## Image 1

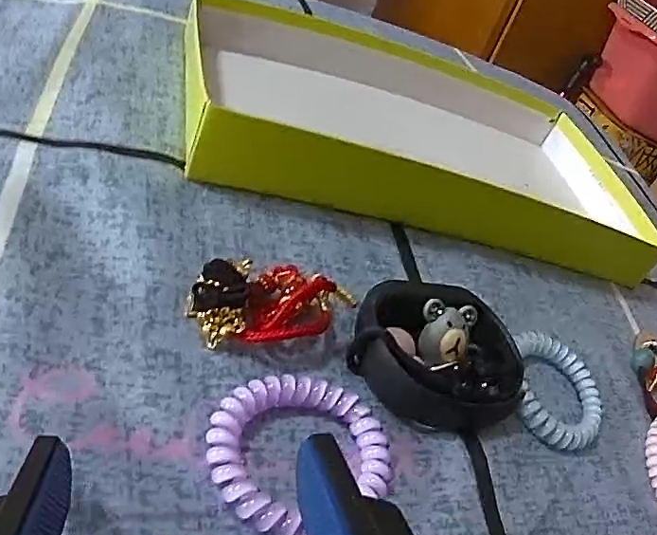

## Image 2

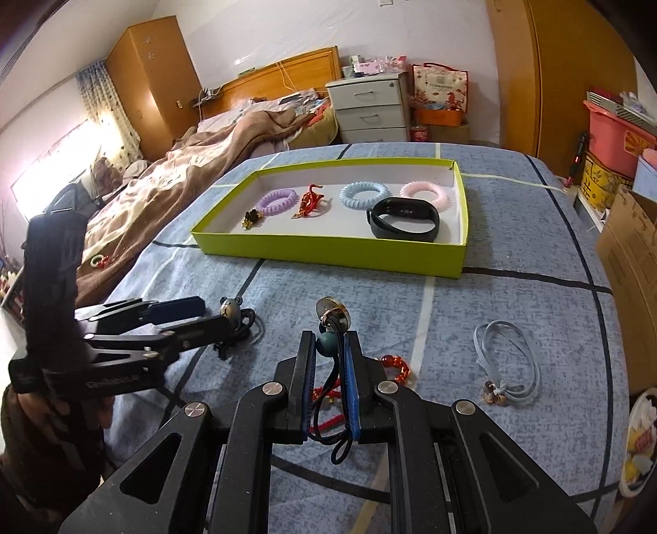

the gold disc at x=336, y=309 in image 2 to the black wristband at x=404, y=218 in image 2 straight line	14.6 centimetres
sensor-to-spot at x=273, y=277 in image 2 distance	21.7 centimetres
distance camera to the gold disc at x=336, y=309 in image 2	12.3 centimetres
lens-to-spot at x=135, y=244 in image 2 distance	51.5 centimetres
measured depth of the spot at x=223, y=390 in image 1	15.9 centimetres
